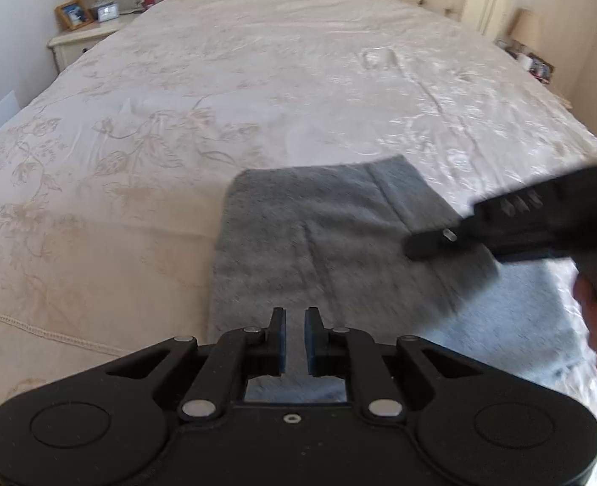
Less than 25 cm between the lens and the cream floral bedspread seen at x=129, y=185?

no

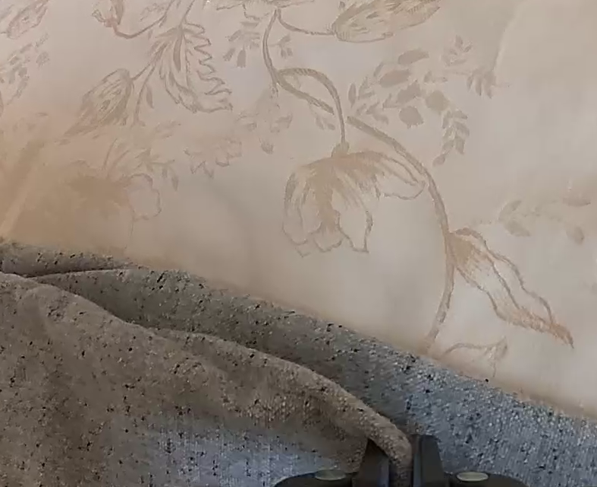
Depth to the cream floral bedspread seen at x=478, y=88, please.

22.2 cm

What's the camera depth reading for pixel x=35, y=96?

36.9 cm

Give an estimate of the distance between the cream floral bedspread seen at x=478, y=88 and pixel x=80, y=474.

21.4 cm

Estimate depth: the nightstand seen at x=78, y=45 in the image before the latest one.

104.8 cm

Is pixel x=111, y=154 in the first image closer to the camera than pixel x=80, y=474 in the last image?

no

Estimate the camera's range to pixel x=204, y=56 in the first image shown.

61.1 cm

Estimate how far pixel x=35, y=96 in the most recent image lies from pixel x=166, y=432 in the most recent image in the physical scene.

30.0 cm

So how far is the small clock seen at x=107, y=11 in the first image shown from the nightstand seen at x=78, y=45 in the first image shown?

22.9 cm

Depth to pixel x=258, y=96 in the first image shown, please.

49.3 cm

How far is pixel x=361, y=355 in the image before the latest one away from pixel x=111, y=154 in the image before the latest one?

41.7 cm

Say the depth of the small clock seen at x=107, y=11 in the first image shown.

105.4 cm

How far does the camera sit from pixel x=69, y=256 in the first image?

26.3 cm

